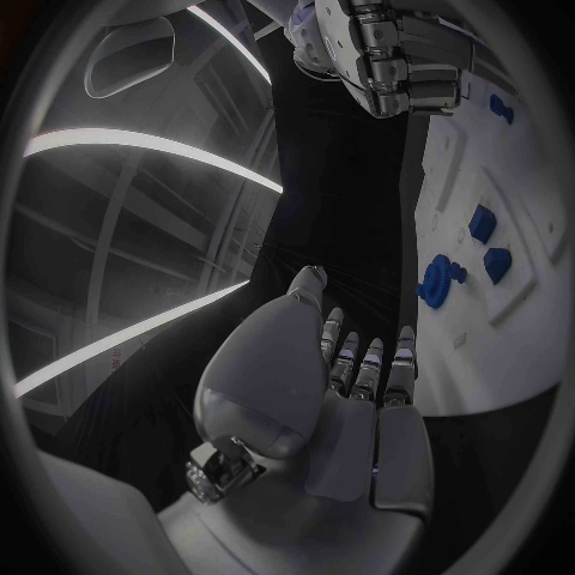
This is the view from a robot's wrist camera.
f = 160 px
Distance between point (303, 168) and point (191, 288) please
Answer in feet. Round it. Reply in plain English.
6 feet

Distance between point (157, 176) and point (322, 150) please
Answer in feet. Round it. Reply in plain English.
6 feet

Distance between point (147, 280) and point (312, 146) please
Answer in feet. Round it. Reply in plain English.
7 feet

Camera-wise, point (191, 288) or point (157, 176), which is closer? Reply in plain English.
It looks like point (157, 176) is nearer.

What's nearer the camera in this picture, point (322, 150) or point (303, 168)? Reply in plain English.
Point (322, 150) is closer to the camera.

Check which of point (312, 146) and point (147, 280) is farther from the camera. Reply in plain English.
Point (147, 280) sits farther back.

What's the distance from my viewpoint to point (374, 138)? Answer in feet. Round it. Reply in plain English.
It's about 3 feet away.

